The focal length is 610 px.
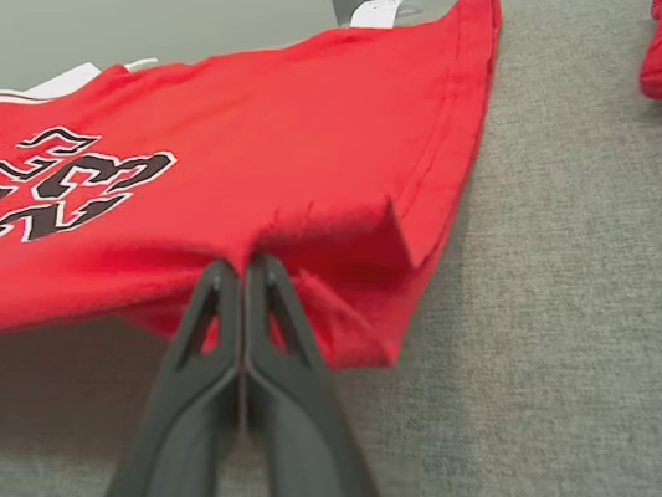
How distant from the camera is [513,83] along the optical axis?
28.2 cm

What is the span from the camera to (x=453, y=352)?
0.624ft

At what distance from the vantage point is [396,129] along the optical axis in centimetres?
25.8

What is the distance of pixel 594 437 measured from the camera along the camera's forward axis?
16.8cm

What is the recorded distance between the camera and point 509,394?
17.8 cm

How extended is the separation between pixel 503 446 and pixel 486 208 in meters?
0.088

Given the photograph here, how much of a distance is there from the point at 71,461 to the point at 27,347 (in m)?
0.063

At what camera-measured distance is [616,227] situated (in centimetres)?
21.2

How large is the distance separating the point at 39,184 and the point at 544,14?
10.58 inches

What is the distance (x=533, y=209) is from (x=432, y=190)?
0.035 m

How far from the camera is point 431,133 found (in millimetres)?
250

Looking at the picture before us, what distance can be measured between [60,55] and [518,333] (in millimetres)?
629

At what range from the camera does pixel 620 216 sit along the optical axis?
214 mm

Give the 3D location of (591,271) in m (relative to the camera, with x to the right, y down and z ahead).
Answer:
(0.078, 0.007, 0.201)

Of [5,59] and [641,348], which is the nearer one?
[641,348]

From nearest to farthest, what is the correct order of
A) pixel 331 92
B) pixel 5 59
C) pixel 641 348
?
pixel 641 348, pixel 331 92, pixel 5 59

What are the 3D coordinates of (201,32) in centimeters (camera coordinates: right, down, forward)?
(-13.3, -22.5, 61.5)

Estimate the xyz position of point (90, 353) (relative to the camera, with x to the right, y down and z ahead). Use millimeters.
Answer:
(-90, 40, 220)

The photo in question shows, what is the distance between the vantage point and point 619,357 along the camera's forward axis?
181 millimetres

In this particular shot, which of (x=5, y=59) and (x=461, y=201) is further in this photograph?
(x=5, y=59)

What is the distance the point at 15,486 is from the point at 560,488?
0.161 metres

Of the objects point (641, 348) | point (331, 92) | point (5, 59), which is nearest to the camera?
point (641, 348)
